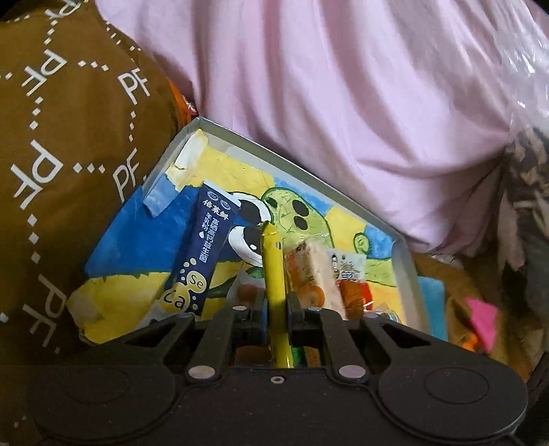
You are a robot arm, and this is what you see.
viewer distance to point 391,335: 8.2 cm
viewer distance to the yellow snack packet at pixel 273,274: 13.5 cm
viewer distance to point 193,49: 21.5 cm
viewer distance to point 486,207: 42.3 cm
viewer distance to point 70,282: 9.7 cm
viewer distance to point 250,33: 22.1 cm
